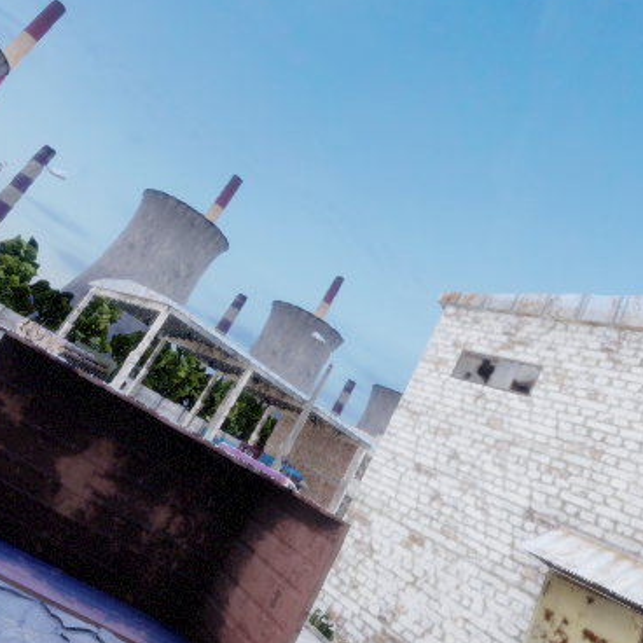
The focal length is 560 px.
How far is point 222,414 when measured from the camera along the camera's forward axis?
3571cm

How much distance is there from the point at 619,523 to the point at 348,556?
7772 mm

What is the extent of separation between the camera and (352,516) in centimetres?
1796

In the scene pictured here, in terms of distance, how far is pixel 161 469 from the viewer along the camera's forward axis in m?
10.8

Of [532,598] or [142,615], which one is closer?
[142,615]

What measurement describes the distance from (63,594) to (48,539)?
49.8 inches

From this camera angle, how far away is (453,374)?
18328mm

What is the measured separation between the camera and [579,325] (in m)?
16.3

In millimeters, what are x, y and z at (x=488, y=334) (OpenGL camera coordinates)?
(5521, -386, -18240)

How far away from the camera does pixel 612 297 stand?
51.6ft

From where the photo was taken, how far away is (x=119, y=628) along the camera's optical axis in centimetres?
922

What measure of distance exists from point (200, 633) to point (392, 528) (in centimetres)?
796

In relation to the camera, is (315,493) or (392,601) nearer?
(392,601)

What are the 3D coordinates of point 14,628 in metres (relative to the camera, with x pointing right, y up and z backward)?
(-4.01, -4.00, -7.82)

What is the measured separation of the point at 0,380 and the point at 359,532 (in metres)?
11.3

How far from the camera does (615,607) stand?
1138 cm

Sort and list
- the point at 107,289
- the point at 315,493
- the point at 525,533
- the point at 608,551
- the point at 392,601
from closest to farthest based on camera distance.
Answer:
the point at 608,551 < the point at 525,533 < the point at 392,601 < the point at 107,289 < the point at 315,493

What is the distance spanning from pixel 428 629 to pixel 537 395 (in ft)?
22.3

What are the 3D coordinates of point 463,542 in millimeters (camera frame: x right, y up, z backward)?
(3834, -5842, -15200)

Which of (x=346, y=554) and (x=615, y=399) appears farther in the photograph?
(x=346, y=554)

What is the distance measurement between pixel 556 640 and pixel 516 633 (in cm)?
116

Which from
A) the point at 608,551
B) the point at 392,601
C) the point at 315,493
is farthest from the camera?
the point at 315,493

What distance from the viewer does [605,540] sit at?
13.0m
